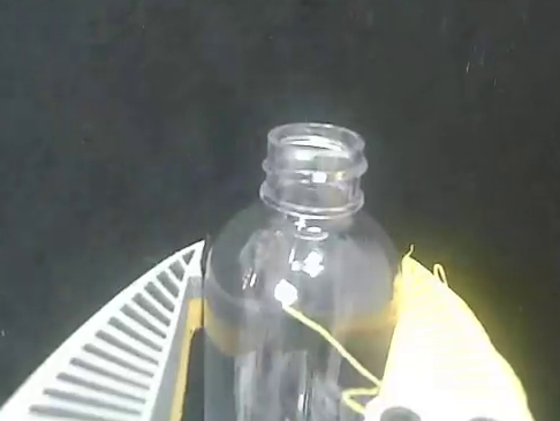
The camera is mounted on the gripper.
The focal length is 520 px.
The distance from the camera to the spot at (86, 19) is 8 in.
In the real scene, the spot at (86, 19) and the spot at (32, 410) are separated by 6 in, point to point.
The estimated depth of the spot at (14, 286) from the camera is 7 in.
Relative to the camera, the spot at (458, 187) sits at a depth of 8 in.
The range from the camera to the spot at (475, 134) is 8 in.
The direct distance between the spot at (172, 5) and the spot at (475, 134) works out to 5 in.
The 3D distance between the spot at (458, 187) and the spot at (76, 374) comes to 6 in.
